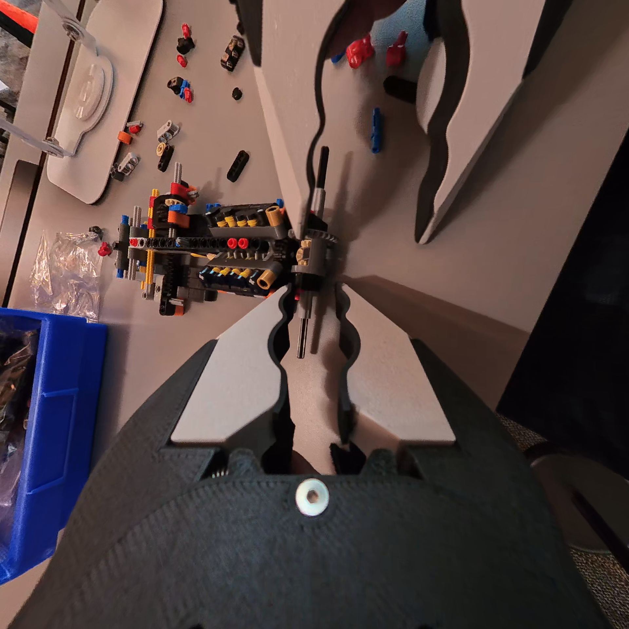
### How far apart, point to point, are point [6, 344] and point [594, 341]? [centimetres]
44.7 cm

### please estimate depth for point [529, 508]
[centimetres]
5.1 cm

### Tell me the distance from the camera to point [120, 28]. [centimetres]
29.2 cm

### Could you figure out which of point [275, 455] and point [457, 565] is farther away?
point [275, 455]

